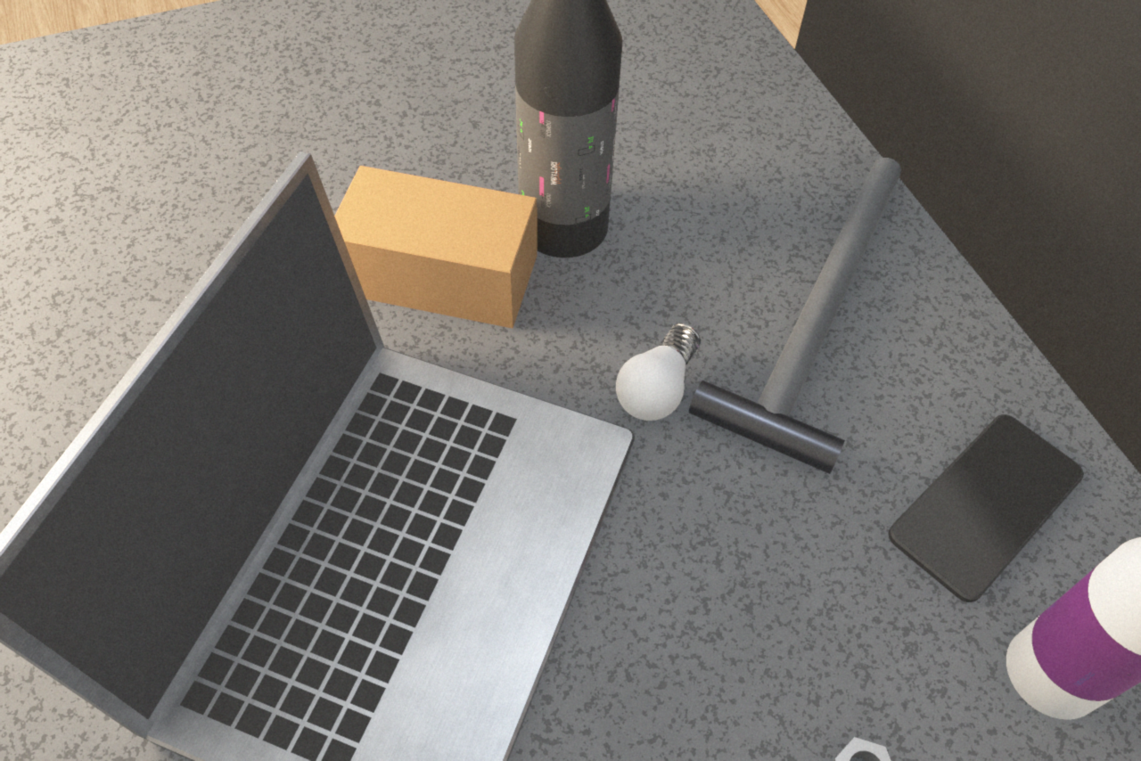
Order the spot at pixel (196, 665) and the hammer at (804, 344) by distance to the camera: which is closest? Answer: That's the spot at pixel (196, 665).
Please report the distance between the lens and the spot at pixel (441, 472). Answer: It's about 68.2 cm away.
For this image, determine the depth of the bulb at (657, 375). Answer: It's roughly 68.9 cm from the lens.
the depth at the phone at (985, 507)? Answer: Approximately 68.1 cm.
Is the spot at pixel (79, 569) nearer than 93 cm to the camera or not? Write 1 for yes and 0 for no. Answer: 1
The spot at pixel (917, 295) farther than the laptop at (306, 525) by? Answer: 14.1 cm, approximately.
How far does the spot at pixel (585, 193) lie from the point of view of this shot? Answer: About 75.6 cm from the camera.
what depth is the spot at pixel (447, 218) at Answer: Roughly 74.2 cm from the viewpoint.
